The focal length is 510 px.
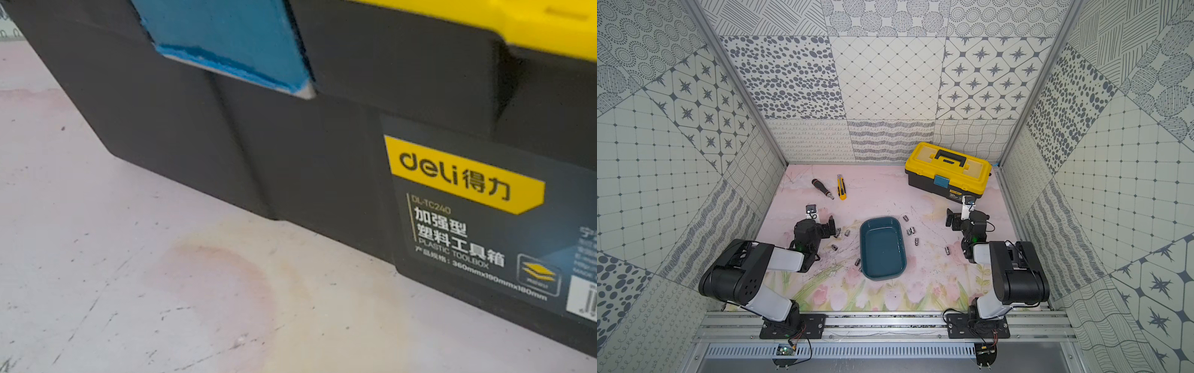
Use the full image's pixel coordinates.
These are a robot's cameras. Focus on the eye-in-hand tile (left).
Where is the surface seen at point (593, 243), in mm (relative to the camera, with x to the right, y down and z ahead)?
(85, 15, 130)

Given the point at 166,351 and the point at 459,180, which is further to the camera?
the point at 166,351

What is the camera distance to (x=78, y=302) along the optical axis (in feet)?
0.89

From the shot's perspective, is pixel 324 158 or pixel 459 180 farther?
pixel 324 158

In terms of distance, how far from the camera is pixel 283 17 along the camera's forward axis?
13.9 cm

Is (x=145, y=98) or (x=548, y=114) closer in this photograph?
(x=548, y=114)

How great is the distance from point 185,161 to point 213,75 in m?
0.08

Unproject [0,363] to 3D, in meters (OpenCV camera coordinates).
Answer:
(-0.123, 0.073, 0.256)

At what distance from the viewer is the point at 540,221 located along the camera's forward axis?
139mm

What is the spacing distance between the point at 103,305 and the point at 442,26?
21.3 centimetres

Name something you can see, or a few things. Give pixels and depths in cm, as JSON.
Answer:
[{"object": "yellow toolbox", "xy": [426, 108], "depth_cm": 12.5}]

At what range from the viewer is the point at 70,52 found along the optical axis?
0.881 feet

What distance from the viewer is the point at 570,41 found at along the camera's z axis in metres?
0.09

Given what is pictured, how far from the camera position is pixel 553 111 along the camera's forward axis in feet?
0.35

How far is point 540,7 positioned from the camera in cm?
8.9

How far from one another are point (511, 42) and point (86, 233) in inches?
10.28

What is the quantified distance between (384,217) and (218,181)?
10.5cm

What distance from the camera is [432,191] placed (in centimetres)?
16.5
